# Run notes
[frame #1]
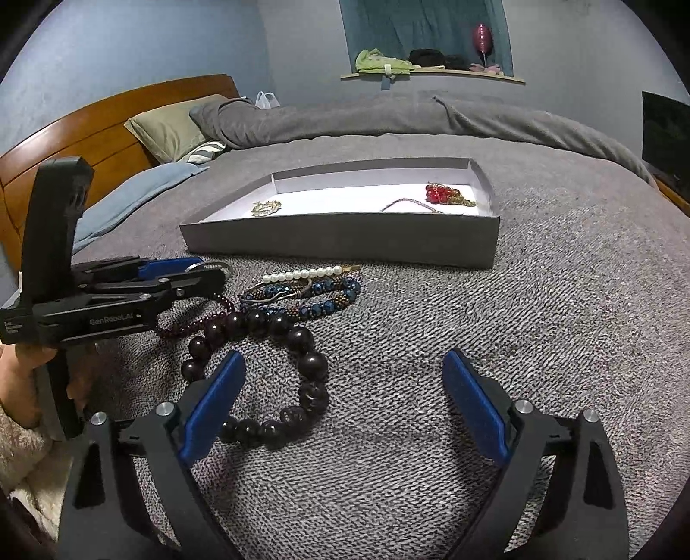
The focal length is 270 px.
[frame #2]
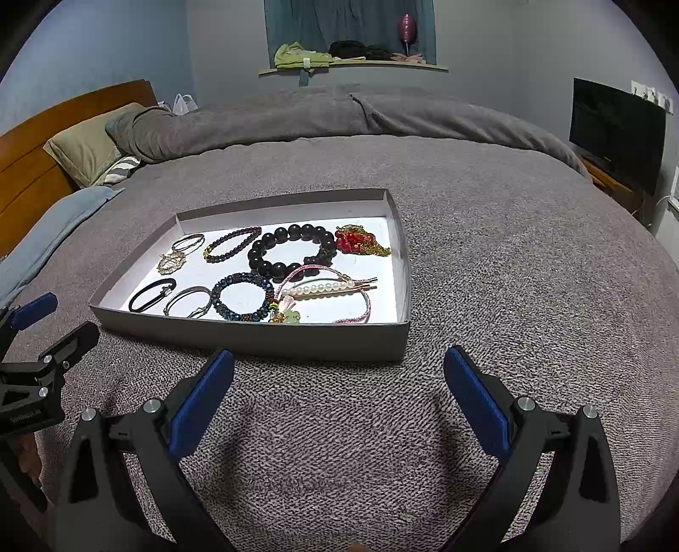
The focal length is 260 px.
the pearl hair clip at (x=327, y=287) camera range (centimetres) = 20
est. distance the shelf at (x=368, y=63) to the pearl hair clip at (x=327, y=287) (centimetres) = 231
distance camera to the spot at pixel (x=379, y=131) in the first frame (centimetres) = 73
